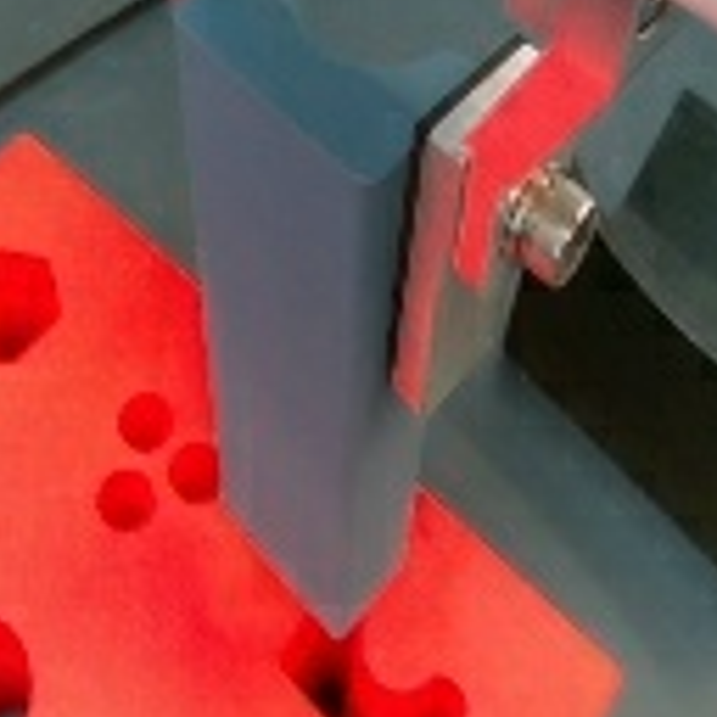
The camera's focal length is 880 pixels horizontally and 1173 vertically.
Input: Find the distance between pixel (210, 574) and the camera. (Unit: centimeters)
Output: Roughly 22 centimeters.
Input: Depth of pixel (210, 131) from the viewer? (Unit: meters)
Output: 0.13 meters from the camera.
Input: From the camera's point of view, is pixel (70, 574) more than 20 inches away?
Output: no
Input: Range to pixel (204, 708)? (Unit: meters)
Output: It's 0.21 meters away.
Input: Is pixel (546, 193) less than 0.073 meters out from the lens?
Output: no
